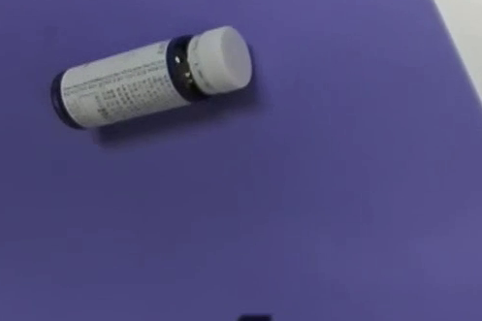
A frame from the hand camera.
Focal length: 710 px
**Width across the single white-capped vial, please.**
The width across the single white-capped vial works out to 24 millimeters.

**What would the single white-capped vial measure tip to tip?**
End to end, the single white-capped vial spans about 81 millimeters.

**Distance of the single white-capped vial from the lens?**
The distance between the lens and the single white-capped vial is 261 millimeters.

